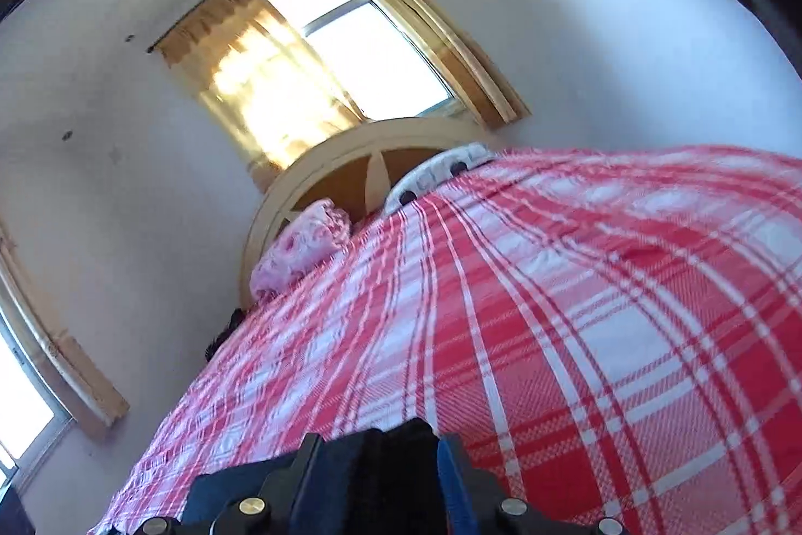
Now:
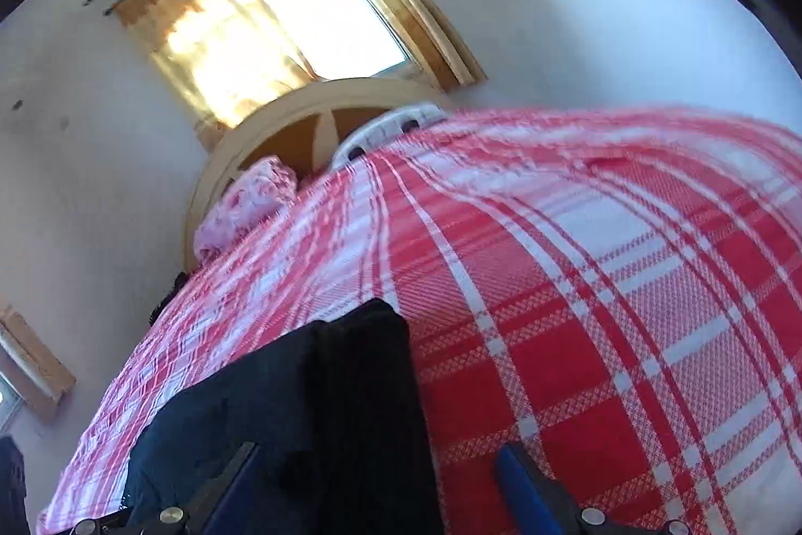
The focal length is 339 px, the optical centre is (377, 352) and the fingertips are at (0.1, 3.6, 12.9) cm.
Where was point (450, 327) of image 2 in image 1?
[476, 443]
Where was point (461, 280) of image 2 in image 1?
[491, 396]
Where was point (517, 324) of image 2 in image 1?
[532, 448]
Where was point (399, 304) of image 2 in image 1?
[437, 414]
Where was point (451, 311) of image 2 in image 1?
[479, 428]
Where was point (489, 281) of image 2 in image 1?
[514, 401]
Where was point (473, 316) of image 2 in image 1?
[497, 436]
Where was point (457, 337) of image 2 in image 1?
[481, 453]
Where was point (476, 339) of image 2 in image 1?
[497, 458]
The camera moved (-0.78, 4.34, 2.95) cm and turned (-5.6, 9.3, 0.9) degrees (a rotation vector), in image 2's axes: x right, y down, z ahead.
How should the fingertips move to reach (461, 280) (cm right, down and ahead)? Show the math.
Match in image 1: (491, 396)
Lens distortion: small
With the camera's turn undone = (491, 396) rotated by (5.6, -9.3, -0.9) degrees = (432, 360)
Parallax in y = 360 - 280 = 80 px
Pixels from centre = 360 - 352 = 8 px
Depth = (focal length * move down - pixels from centre * move ahead) / parallax = (339 * 4.34 - 8 * 2.95) / 80 = (1471.26 - 23.6) / 80 = 1447.66 / 80 = 18.1 cm
Right of the camera ≈ 4.7 cm
Down from the camera ≈ -4.0 cm
From the fingertips = (right, down, depth) - fingertips = (4.7, -4.0, 18.1) - (0.1, 3.6, 12.9) = (4.6, -7.6, 5.2) cm
Between the fingers? no
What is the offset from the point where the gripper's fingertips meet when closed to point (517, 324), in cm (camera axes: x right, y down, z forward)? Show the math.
Match in image 1: (532, 448)
Lens distortion: too large to triangulate
Depth by eye ≈ 13.6 cm
Right of the camera ≈ 6.0 cm
Down from the camera ≈ -1.2 cm
From the fingertips = (right, down, depth) - fingertips = (6.0, -1.2, 13.6) - (0.1, 3.6, 12.9) = (5.9, -4.8, 0.7) cm
Between the fingers? no
